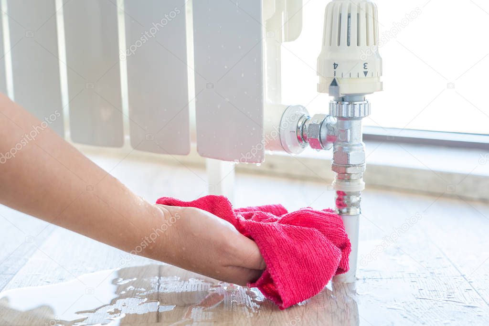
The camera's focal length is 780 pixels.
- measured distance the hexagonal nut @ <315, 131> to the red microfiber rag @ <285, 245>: 0.11 m
